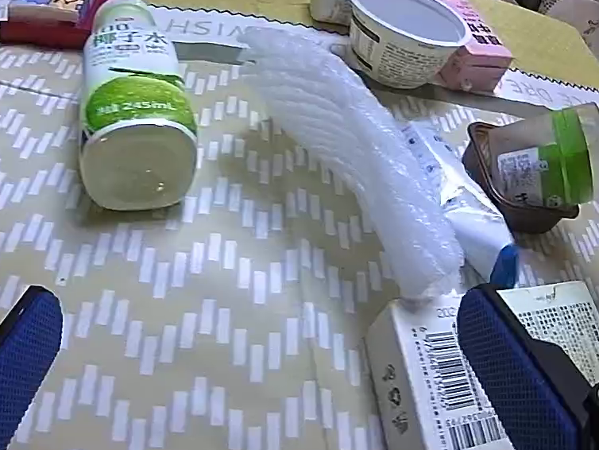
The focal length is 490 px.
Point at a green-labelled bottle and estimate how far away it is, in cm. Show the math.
Location: (135, 105)
Endpoints: (79, 104), (191, 104)
Span in pixels = 191 - 79 = 112 px
Physical span ~ 4.8 cm
Distance from the camera = focal length * physical span / span in pixels = 490 * 4.8 / 112 = 21.0 cm
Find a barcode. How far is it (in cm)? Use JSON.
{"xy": [453, 380], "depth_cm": 15.4}
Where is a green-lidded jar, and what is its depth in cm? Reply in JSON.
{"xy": [561, 153], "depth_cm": 22.1}
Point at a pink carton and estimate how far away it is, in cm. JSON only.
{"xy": [477, 64], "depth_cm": 33.6}
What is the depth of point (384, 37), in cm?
30.4
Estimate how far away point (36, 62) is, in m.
0.287
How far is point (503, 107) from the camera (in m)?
0.350
